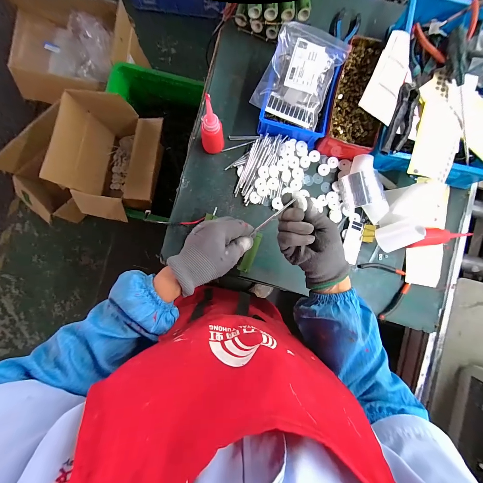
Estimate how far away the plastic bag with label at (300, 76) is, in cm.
46.8
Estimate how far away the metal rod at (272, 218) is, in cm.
33.7
